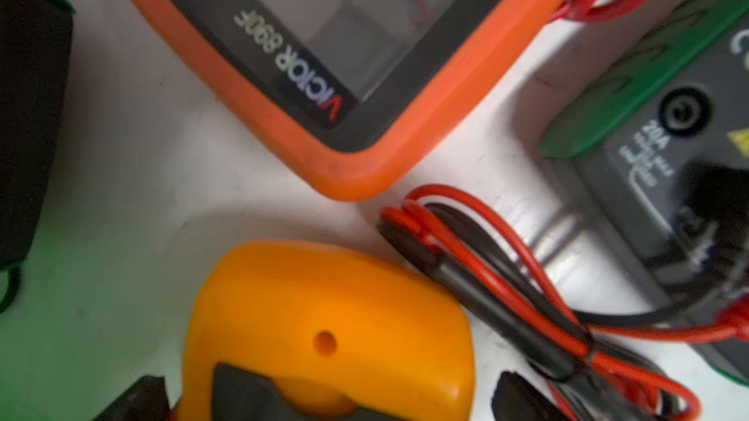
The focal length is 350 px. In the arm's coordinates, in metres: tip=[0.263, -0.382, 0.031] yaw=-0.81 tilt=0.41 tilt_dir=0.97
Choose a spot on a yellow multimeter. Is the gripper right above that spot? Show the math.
Yellow multimeter: at (324, 319)
Going straight down, the gripper lands at: (330, 388)
Offset right in the image ≈ 0.001 m
Offset up in the image ≈ 0.028 m
Image right, in the arm's axes = (cos(yaw), sin(yaw)) = (cos(-0.81), sin(-0.81)) = (0.689, -0.724)
Image up, in the arm's axes = (-sin(yaw), cos(yaw)) = (0.724, 0.689)
Move = offset right · image right + offset up · image up = 0.001 · (0.689, -0.724) + 0.028 · (0.724, 0.689) = (0.021, 0.019) m
New position = tip + move = (0.263, -0.382) + (0.021, 0.019) = (0.284, -0.363) m
Length of the move = √(0.021² + 0.019²) = 0.028 m
Lined up (within 0.02 m)? 0.028 ≥ 0.02, so no
